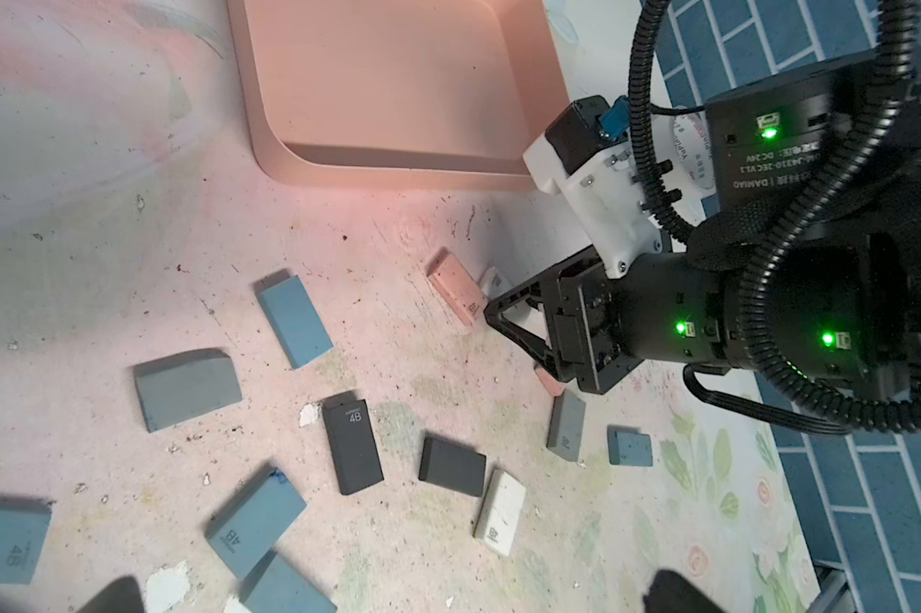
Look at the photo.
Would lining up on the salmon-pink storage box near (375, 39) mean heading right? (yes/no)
no
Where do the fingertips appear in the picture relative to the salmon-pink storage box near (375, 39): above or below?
below
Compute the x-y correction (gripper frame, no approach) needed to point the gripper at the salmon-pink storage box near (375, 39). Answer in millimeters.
14 millimeters to the left, 74 millimeters up
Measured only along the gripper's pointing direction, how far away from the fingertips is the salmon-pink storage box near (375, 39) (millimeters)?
350 millimeters
